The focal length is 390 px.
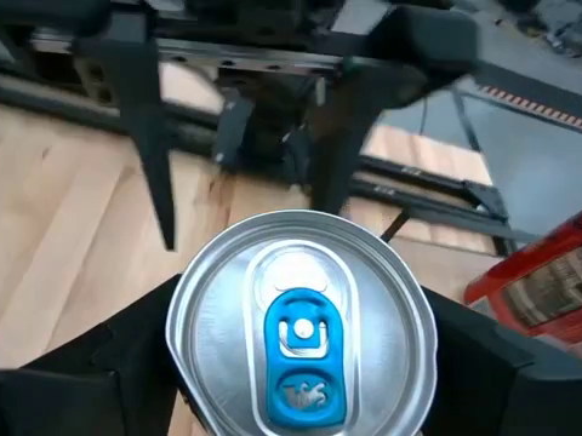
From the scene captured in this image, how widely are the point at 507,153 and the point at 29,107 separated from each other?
8.578 feet

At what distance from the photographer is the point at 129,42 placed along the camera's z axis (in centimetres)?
12.8

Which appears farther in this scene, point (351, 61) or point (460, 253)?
point (460, 253)

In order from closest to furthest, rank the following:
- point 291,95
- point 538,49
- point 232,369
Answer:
point 232,369
point 291,95
point 538,49

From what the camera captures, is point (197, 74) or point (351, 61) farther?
point (197, 74)

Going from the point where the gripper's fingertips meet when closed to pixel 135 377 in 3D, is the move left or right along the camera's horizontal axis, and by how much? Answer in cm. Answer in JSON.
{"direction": "left", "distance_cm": 2.6}

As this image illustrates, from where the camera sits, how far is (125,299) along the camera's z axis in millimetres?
368

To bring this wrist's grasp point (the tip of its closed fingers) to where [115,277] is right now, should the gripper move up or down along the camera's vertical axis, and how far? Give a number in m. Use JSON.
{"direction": "down", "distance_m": 0.041}

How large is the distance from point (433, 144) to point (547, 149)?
2.438 meters

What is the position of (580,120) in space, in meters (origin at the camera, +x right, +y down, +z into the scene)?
(2.094, -0.711, 3.066)

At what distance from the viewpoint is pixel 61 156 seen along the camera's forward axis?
0.436 m

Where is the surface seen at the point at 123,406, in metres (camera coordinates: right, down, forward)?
(-0.027, 0.030, 0.060)

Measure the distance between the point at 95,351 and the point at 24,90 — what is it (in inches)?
20.82

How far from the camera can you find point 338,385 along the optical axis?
0.073 metres

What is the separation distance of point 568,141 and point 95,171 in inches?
126.15

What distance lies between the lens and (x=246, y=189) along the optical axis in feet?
1.642

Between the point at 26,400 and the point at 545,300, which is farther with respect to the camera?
the point at 545,300

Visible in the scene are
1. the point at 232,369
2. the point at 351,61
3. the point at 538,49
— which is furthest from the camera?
the point at 538,49

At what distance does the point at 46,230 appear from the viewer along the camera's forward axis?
38.0 centimetres

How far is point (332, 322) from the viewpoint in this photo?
0.077 meters

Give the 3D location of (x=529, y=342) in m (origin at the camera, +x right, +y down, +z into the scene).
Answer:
(0.040, 0.021, 0.070)

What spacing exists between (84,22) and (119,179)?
347 millimetres

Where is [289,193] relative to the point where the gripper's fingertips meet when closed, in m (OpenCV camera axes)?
(-0.004, -0.052, 0.412)

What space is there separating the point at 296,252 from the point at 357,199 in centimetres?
48.1

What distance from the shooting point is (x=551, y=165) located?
257.0 cm

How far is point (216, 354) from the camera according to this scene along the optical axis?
75 millimetres

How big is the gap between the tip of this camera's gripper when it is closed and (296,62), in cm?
10.5
